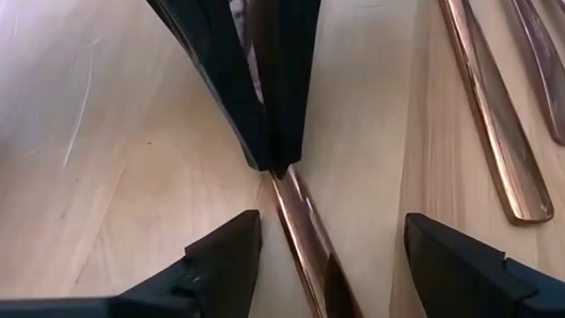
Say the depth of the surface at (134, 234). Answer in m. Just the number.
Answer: 0.107
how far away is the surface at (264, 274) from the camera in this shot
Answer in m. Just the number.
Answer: 0.102
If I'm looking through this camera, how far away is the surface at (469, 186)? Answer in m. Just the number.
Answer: 0.113
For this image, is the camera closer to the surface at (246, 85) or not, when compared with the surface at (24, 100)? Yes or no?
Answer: Yes.
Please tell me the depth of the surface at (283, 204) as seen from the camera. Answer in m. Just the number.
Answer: 0.111
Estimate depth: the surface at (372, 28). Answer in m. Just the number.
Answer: 0.140
